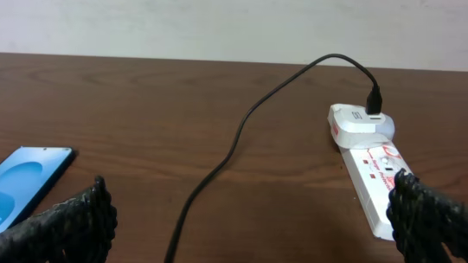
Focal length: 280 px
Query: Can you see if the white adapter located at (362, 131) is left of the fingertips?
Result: no
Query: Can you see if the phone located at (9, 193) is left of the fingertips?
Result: yes
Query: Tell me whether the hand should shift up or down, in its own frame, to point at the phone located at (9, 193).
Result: down
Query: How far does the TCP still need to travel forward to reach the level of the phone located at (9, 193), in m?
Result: 0.15 m
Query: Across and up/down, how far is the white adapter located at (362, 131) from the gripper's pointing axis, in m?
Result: 0.14 m right; 0.09 m down
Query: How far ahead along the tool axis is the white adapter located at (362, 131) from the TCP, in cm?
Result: 21 cm
